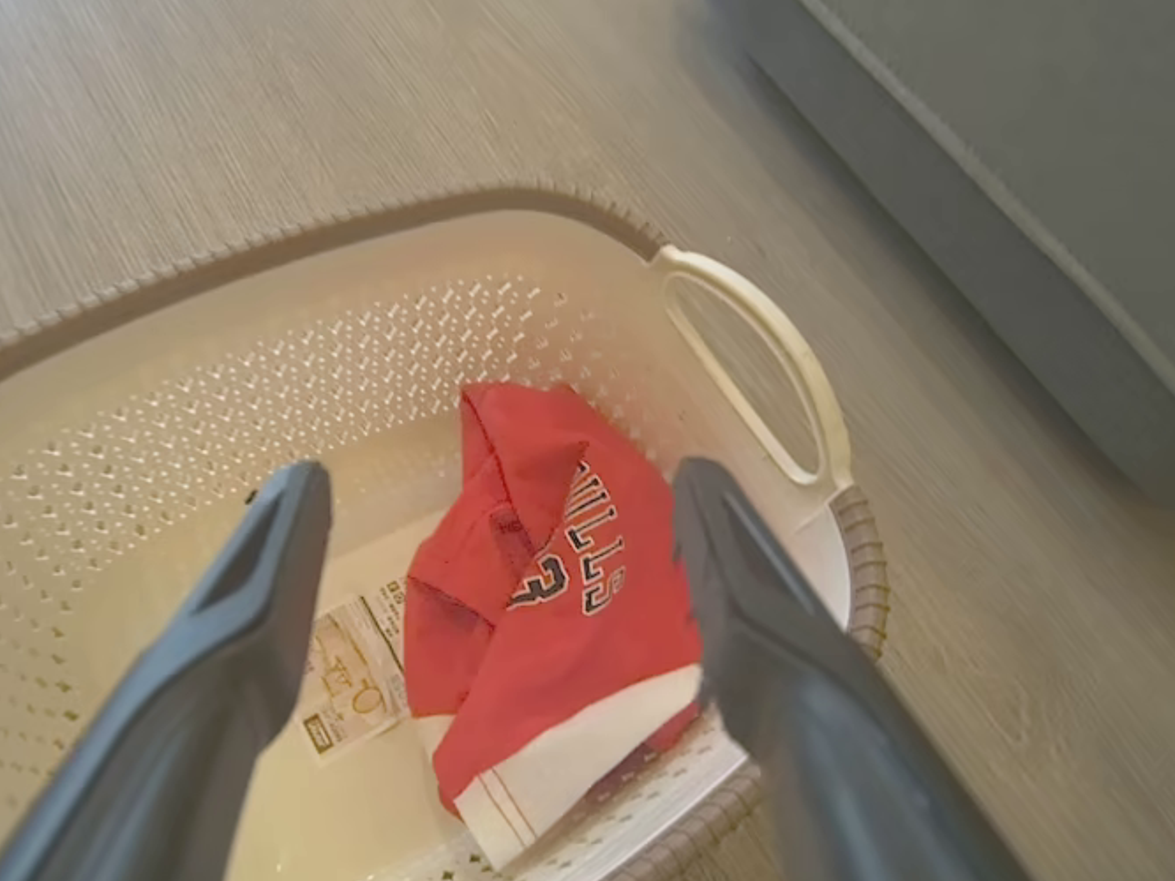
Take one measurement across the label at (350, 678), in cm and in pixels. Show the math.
Real span ≈ 6.2 cm
Endpoints: (348, 600), (353, 747)
Apparent span = sqrt((353 - 348)^2 + (747 - 600)^2) = 147 px
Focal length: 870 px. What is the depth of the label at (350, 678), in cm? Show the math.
Distance = focal length * real span / apparent span = 870 * 6.2 / 147 = 36.7 cm
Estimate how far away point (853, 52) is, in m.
0.497
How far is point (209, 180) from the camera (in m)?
0.504
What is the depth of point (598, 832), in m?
0.285
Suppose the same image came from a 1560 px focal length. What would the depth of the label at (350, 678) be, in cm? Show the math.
Distance = focal length * real span / apparent span = 1560 * 6.2 / 147 = 65.8 cm
